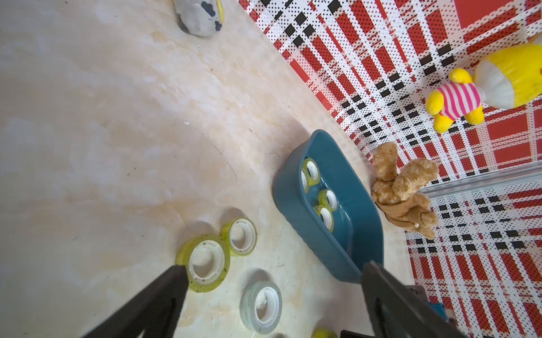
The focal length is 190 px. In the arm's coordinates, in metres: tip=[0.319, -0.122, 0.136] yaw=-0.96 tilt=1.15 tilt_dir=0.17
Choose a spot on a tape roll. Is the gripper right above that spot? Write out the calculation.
Tape roll: at (207, 271)
Going straight down, the gripper lands at: (185, 276)
Error right in the image ≈ 0.028 m
Error up in the image ≈ 0.005 m
Image right, in the arm's axes = (cos(yaw), sin(yaw)) = (cos(-0.96), sin(-0.96)) = (0.574, -0.819)
Image up, in the arm's axes = (-sin(yaw), cos(yaw)) = (0.819, 0.574)
Move = error right × image right + error up × image up = 0.028 × (0.574, -0.819) + 0.005 × (0.819, 0.574) = (0.020, -0.020) m
Goal = tip + move = (0.319, -0.122) + (0.020, -0.020) = (0.339, -0.142) m
Length of the move = √(0.020² + (-0.020)²) = 0.028 m
Lined up (within 0.02 m)? 0.028 ≥ 0.02, so no
